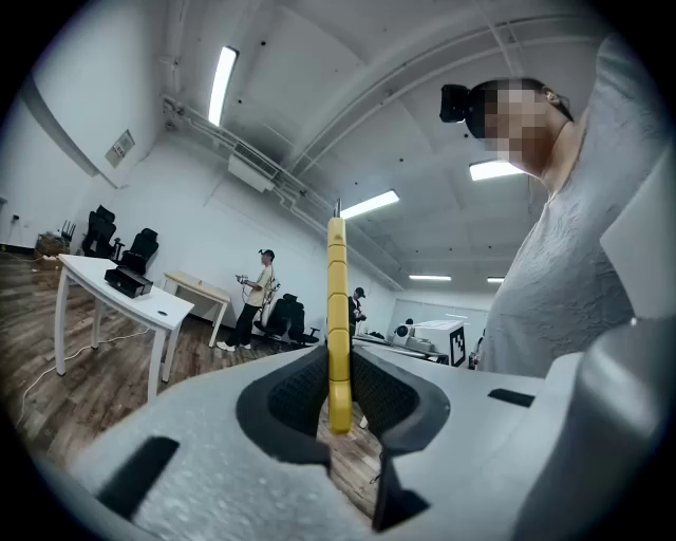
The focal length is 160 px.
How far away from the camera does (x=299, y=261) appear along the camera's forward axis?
3572 mm

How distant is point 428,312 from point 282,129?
590.5 cm

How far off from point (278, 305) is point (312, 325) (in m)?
1.131

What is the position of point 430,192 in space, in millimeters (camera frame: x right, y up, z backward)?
(1657, 1380, -2501)

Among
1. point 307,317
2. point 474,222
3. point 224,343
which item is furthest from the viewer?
point 307,317

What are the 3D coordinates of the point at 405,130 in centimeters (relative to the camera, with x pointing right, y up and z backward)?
(89.0, 186.2, -165.5)

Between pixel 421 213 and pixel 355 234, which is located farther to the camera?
pixel 355 234

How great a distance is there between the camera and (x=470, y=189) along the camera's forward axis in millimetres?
2062

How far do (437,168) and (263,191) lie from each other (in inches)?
128.66

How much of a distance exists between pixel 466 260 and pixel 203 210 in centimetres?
627.3

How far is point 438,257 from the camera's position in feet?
14.402

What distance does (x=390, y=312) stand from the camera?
19.234 feet

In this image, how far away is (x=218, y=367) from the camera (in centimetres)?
139.8

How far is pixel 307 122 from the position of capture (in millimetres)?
1750

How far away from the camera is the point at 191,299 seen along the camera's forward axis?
88.86 inches

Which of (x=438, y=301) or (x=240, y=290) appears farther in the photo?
(x=438, y=301)

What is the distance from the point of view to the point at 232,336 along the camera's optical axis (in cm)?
205.0

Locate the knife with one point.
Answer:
[338, 306]
